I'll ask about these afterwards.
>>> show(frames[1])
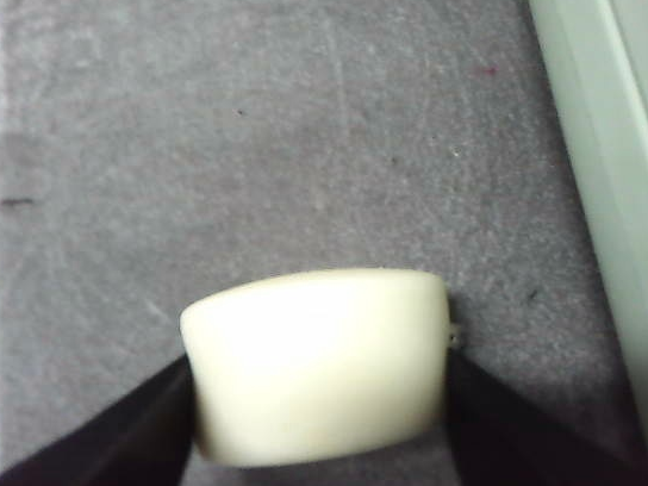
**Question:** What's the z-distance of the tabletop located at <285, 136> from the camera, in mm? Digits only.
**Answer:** 150

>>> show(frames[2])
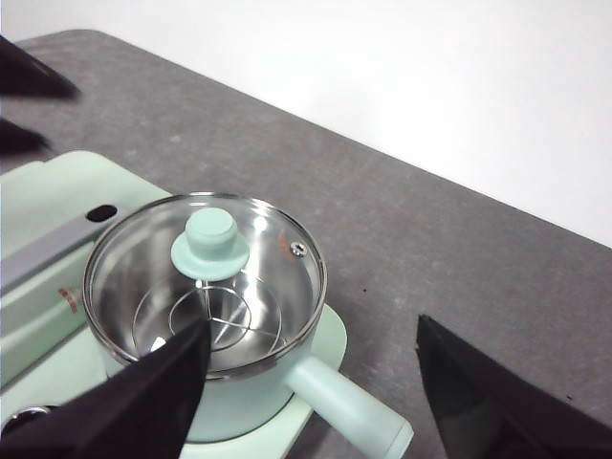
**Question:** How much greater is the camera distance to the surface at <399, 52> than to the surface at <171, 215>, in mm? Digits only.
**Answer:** 300

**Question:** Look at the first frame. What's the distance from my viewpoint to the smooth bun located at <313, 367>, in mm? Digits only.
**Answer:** 93

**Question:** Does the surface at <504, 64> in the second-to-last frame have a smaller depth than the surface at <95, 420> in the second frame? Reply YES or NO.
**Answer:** NO.

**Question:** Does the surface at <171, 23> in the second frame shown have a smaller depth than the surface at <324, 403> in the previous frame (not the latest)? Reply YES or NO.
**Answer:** NO.

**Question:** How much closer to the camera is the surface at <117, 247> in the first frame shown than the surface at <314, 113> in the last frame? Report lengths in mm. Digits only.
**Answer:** 619

